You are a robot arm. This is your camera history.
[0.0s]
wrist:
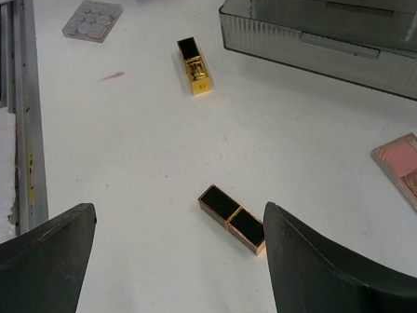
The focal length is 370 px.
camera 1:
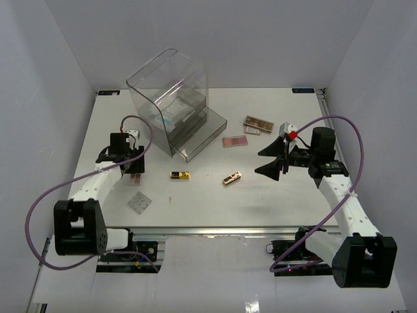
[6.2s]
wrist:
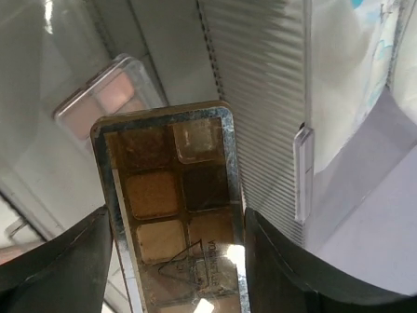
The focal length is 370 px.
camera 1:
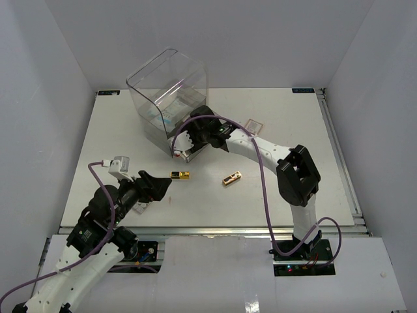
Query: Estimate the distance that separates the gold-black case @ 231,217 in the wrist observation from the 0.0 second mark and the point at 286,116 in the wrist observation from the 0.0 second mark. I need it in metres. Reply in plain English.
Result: Somewhere around 0.143 metres.
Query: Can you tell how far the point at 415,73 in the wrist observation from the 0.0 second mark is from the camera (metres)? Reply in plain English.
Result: 0.321 metres.
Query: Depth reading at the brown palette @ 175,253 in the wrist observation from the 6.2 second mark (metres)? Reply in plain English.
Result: 0.140 metres.
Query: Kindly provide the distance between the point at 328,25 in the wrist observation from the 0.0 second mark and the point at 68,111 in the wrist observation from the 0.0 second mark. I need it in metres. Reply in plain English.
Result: About 0.337 metres, straight-line.
